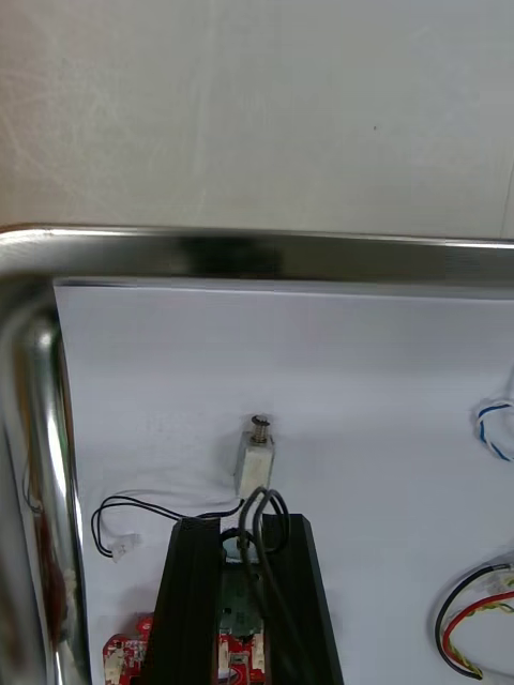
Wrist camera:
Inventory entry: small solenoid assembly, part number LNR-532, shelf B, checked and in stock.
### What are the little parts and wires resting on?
They are resting on a plain white surface inside a shiny metal tray.

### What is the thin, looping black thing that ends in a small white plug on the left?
It is a black wire cable with a small white connector on its end.

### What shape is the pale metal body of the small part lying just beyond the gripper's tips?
Rectangular and boxy

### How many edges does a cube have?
A cube has twelve edges.

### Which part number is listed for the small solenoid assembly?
The listed part number is LNR-532.

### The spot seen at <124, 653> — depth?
6.2 inches

